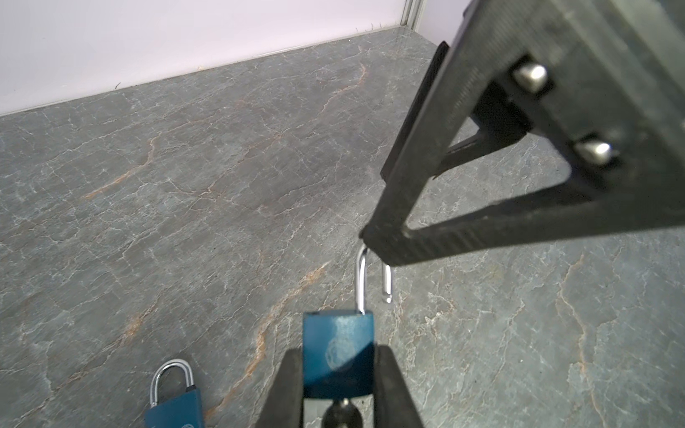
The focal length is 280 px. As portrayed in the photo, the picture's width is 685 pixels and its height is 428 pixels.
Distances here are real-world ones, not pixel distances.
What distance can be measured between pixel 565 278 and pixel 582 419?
13.5 centimetres

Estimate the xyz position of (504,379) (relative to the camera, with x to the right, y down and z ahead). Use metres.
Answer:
(0.146, 0.140, 0.265)

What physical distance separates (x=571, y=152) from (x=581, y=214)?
0.047 ft

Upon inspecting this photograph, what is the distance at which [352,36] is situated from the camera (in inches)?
24.67

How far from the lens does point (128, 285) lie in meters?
0.264

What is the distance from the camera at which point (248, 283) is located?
28.1 centimetres

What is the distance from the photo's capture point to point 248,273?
28.7cm

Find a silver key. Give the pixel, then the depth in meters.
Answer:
(343,426), 0.090 meters

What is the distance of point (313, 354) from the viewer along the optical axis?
9.2 cm

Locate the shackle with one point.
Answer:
[361, 280]

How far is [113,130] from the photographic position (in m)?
0.374

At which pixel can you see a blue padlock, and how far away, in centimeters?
(336, 346), 9.3 centimeters

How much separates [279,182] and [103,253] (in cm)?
19.7

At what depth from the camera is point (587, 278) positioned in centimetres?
34.0

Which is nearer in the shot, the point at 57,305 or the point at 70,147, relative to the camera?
the point at 57,305

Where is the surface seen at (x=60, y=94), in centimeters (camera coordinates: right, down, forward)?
(-42.1, -16.7, 39.9)

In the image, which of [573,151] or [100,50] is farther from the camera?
[100,50]

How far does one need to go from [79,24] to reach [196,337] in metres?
0.445

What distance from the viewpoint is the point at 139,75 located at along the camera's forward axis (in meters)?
0.446

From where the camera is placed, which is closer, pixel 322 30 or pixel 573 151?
pixel 573 151
